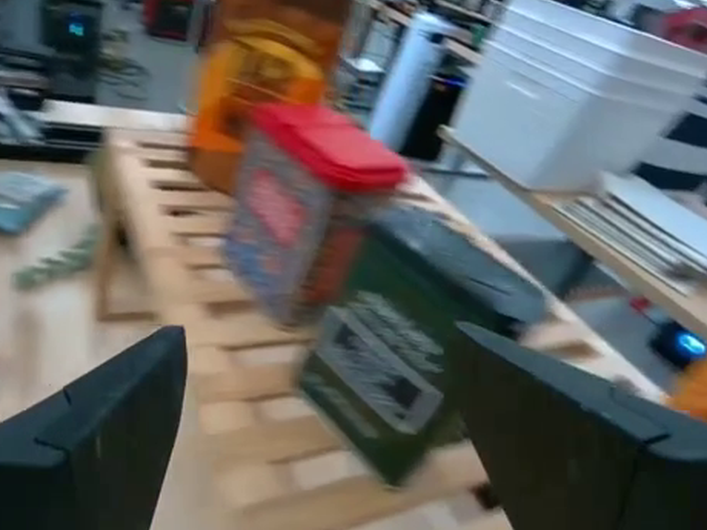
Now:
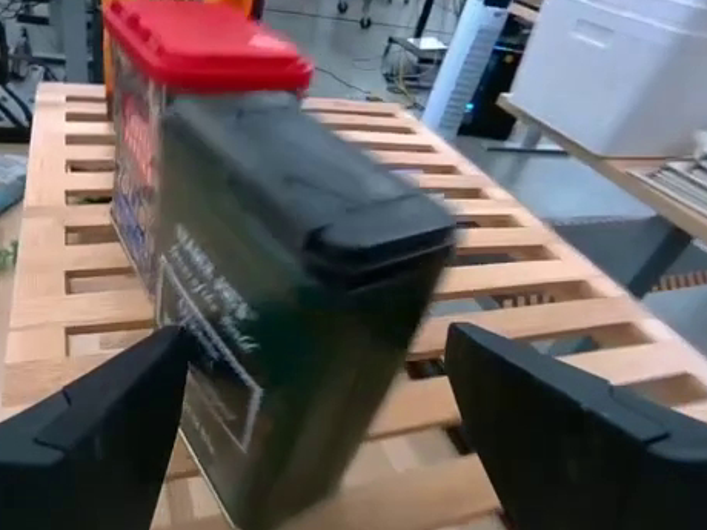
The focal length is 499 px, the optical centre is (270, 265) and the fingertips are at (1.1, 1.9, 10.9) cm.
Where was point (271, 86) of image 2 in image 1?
[391, 185]
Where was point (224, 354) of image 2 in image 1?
[403, 372]
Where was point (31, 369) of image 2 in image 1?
[220, 378]
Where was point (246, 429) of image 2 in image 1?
[418, 418]
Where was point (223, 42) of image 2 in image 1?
[365, 154]
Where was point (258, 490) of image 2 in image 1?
[407, 457]
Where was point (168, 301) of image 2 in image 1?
[337, 336]
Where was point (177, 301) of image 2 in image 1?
[347, 336]
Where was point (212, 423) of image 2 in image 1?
[373, 415]
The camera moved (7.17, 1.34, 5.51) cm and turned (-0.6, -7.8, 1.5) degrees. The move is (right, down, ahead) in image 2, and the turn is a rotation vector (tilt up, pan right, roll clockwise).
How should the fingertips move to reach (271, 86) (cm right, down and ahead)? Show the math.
Match in image 1: (391, 185)
Lens distortion: small
With the camera's turn undone = (391, 185) rotated by (0.6, 7.8, -1.5) degrees = (464, 172)
Shift in x = 464 - 271 = 193 px
Pixels from centre = 464 - 270 = 194 px
Depth = (focal length × move right - pixels from centre × move ahead) / shift = (499 × 7.17 - 194 × 5.51) / 193 = (3577.83 - 1068.94) / 193 = 2508.89 / 193 = 13.0 cm
Right of the camera = (x - centre x) × depth / focal length = (271 - 270) × 13.0 / 499 = 0.0 cm
Down from the camera = (y - centre y) × depth / focal length = (86 - 265) × 13.0 / 499 = -4.7 cm
From the fingertips = (right, down, depth) - fingertips = (0.0, -4.7, 13.0) - (1.1, 1.9, 10.9) = (-1.1, -6.6, 2.1) cm
Would the fingertips close on that exact spot? no
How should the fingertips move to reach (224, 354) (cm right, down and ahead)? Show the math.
Match in image 1: (403, 372)
Lens distortion: small
With the camera's turn undone = (403, 372) rotated by (0.6, 7.8, -1.5) degrees = (481, 367)
Shift in x = 481 - 224 = 257 px
Pixels from centre = 481 - 270 = 211 px
Depth = (focal length × move right - pixels from centre × move ahead) / shift = (499 × 7.17 - 211 × 5.51) / 257 = (3577.83 - 1162.61) / 257 = 2415.22 / 257 = 9.4 cm
Right of the camera = (x - centre x) × depth / focal length = (224 - 270) × 9.4 / 499 = -0.9 cm
Down from the camera = (y - centre y) × depth / focal length = (354 - 265) × 9.4 / 499 = 1.7 cm
From the fingertips = (right, down, depth) - fingertips = (-0.9, 1.7, 9.4) - (1.1, 1.9, 10.9) = (-2.0, -0.2, -1.5) cm
Would the fingertips close on that exact spot? yes
